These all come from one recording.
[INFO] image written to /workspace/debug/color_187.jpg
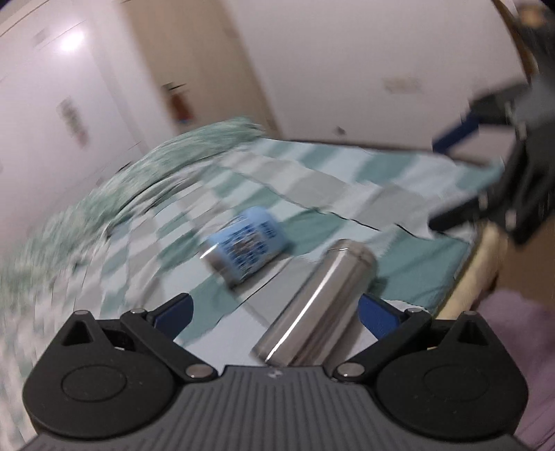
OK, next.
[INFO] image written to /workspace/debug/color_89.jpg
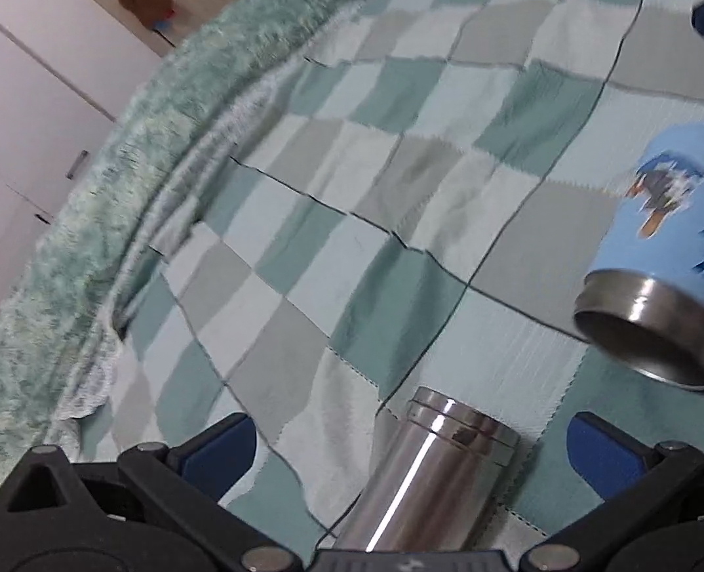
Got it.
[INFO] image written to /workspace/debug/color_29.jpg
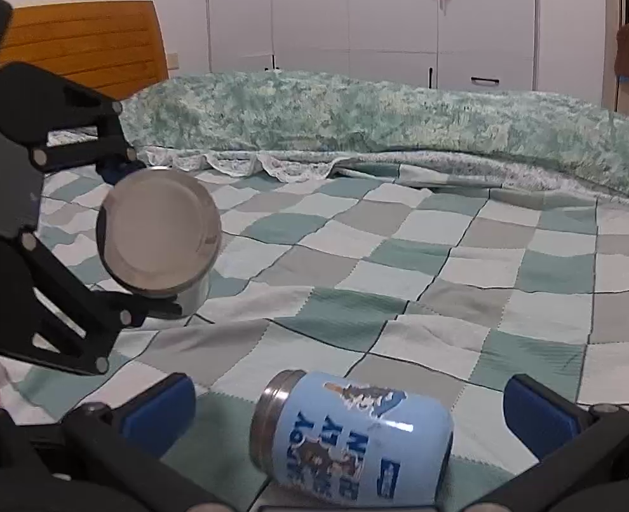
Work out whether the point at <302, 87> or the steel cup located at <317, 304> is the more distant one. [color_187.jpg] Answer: the point at <302, 87>
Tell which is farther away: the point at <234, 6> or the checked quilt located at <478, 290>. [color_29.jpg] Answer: The point at <234, 6>, by depth.
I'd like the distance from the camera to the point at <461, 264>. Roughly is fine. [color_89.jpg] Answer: Maybe 1ft.
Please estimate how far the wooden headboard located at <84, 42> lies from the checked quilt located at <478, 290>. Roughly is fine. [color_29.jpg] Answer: It's about 6ft.
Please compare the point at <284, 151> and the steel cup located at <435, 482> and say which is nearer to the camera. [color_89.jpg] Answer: Closer: the steel cup located at <435, 482>
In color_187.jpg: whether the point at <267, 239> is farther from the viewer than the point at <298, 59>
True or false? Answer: false
